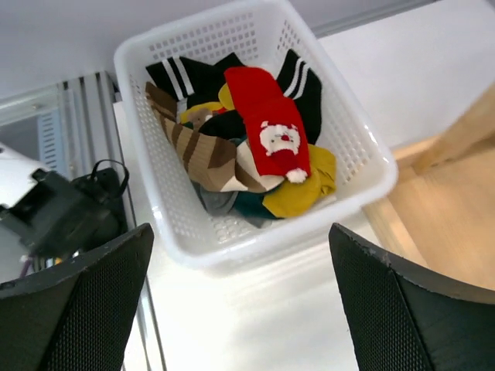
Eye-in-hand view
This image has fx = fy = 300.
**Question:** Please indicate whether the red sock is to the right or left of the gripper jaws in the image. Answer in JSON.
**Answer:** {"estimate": "right"}

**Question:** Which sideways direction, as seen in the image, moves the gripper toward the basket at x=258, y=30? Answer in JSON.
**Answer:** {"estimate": "right"}

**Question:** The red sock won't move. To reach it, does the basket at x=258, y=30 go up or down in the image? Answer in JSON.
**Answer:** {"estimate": "down"}

